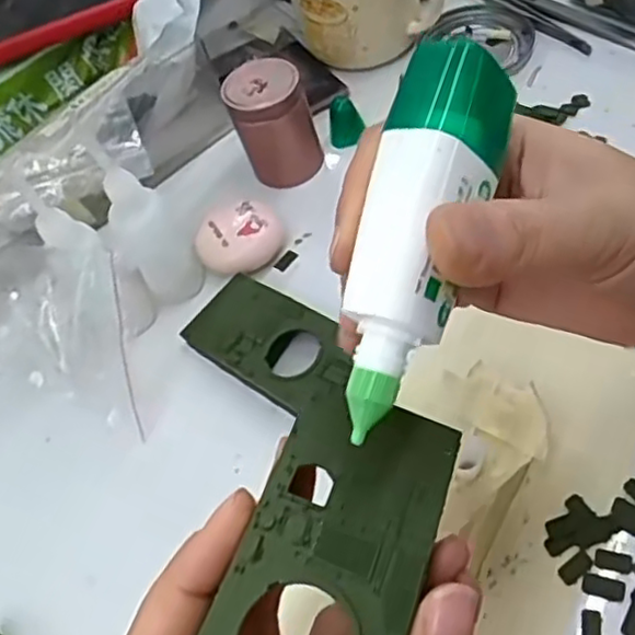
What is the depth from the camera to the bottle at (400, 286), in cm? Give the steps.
Edges: (470, 39), (355, 445)
True span across the line of sight ≈ 10.5 cm
Span in the image = sqrt((470 - 355)^2 + (445 - 39)^2) = 422 px
Focal length ≈ 700 px
Distance from the camera = focal length * true span / span in the image = 700 * 10.5 / 422 = 17.4 cm
